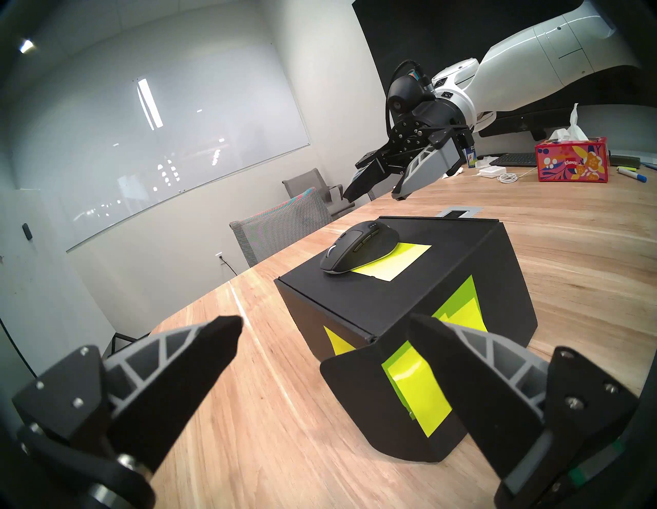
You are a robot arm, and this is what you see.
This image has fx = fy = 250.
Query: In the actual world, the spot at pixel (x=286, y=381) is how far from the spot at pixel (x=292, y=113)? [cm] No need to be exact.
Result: About 288 cm, straight-line.
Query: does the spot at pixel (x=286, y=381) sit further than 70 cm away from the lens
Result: no
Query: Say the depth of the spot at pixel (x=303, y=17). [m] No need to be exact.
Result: That's 1.86 m.
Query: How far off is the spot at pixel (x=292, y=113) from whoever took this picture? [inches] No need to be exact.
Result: Close to 105 in.
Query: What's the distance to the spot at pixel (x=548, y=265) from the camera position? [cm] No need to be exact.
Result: Around 38 cm.
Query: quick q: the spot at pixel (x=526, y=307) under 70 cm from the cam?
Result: yes
